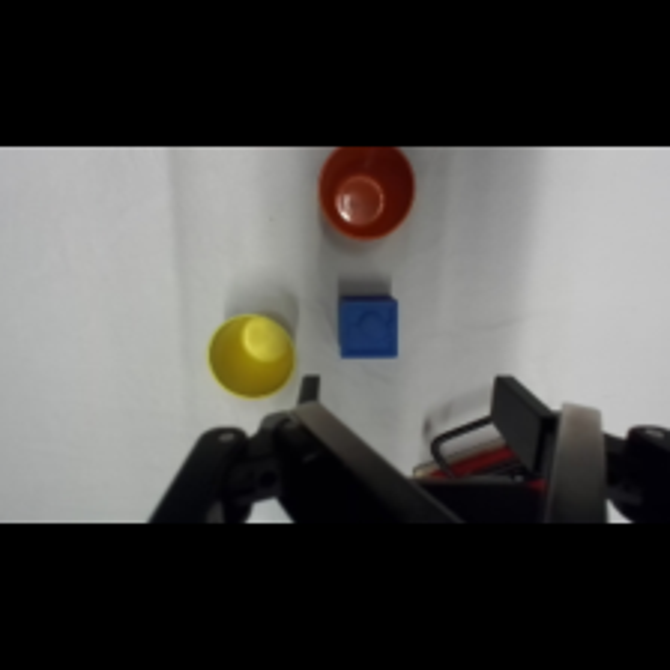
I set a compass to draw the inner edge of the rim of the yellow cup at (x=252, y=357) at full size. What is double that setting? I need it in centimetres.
7.2 cm.
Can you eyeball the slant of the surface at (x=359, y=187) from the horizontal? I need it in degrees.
5°.
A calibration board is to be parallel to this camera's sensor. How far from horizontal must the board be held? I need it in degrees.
12°.
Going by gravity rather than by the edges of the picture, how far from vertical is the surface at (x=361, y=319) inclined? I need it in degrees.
88°.
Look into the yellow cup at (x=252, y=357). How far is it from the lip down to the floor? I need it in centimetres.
7.1 cm.
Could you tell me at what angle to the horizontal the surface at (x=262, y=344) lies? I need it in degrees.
3°.
